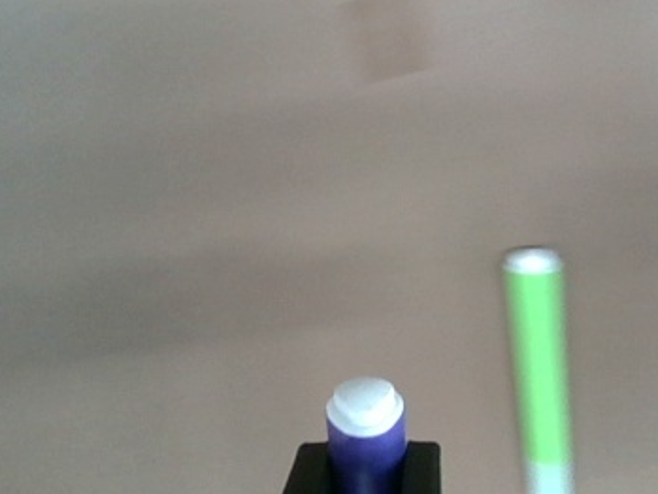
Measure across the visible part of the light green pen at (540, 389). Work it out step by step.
True span ≈ 2.2 cm
Edge pixels: (515, 391), (568, 387)
Span in the image = √((568 − 515)² + (391 − 387)²) = 53 px
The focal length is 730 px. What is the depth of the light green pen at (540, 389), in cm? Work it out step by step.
Depth = focal length × true span ÷ span in the image = 730 × 2.2 ÷ 53 = 30.3 cm
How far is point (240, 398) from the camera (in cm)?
29.4
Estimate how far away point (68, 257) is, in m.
0.267
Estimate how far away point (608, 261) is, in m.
0.289
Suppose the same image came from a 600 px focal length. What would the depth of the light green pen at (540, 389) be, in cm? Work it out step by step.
Depth = focal length × true span ÷ span in the image = 600 × 2.2 ÷ 53 = 24.9 cm
